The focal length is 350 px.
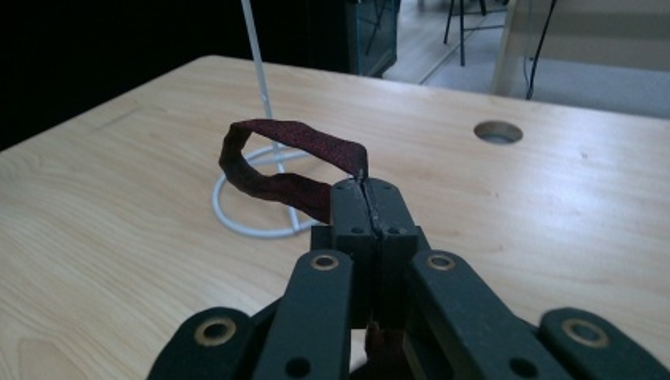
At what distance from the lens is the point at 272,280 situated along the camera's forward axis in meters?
0.25

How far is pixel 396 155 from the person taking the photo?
1.165 ft

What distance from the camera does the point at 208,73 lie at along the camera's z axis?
58.6 centimetres

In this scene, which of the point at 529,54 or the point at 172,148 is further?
the point at 529,54

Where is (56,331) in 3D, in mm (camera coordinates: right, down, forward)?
(-192, 98, 236)

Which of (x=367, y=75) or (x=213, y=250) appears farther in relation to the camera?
(x=367, y=75)

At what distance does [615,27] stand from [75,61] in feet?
5.22

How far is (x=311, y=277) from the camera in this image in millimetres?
67

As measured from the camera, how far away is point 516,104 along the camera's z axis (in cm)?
41.3

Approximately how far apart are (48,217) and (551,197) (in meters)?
0.46

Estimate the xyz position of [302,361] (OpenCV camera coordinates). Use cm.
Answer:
(-0.5, 2.4, 4.8)

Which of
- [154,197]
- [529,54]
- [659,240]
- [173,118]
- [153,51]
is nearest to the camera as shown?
[659,240]

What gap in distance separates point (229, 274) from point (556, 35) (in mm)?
1451

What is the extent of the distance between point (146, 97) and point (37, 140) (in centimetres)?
15.2

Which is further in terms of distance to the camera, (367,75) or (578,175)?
(367,75)

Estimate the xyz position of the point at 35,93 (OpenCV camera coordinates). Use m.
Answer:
(-0.643, -0.208, 0.735)

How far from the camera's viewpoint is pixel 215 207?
0.31 metres

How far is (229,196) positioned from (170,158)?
11.4cm

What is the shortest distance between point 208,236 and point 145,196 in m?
0.10

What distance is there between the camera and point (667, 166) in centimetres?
30.6

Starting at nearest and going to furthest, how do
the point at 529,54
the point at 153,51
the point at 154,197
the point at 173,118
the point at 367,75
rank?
the point at 154,197 < the point at 173,118 < the point at 153,51 < the point at 529,54 < the point at 367,75

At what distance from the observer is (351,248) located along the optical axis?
82 mm

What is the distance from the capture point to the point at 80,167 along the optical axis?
396mm
